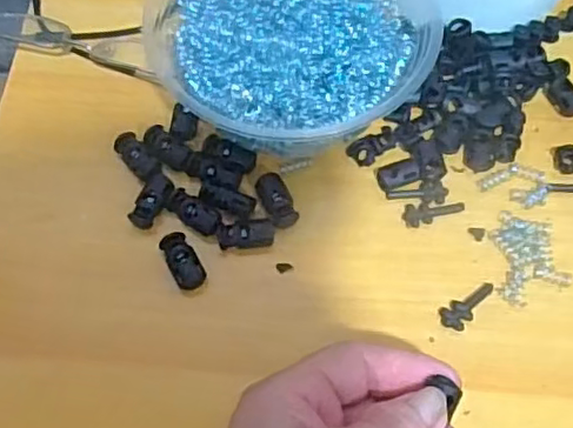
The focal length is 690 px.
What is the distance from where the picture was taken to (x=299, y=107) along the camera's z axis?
316 millimetres

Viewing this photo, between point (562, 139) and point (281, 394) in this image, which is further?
point (562, 139)

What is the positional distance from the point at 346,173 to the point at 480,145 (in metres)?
0.071

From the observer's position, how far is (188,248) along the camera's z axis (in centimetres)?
32.3

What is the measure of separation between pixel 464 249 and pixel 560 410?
3.22 inches

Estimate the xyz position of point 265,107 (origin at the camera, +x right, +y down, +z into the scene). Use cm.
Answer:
(-1.0, -4.9, 31.4)

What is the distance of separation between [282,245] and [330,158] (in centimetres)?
5.3

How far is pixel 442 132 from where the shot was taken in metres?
0.355

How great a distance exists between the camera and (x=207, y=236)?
1.093 feet

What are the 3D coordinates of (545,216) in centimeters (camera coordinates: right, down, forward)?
(12.6, 0.1, 33.8)

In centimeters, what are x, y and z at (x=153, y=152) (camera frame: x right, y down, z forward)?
(-6.7, -3.1, 34.7)

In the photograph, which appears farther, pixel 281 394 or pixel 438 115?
pixel 438 115

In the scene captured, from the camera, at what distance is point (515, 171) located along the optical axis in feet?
1.146

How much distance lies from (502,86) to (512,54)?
23 mm

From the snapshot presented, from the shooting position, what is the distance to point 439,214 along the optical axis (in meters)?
0.338

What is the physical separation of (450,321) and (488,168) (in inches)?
3.34

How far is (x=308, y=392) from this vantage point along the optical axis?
0.808ft

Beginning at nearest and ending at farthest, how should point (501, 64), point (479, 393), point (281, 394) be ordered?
point (281, 394) → point (479, 393) → point (501, 64)

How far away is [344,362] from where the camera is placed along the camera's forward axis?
0.260m

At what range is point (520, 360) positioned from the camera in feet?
1.010

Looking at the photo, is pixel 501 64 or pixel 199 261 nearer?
pixel 199 261

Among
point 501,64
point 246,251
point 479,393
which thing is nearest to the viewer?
point 479,393

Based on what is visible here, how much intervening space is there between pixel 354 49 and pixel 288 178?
71 mm
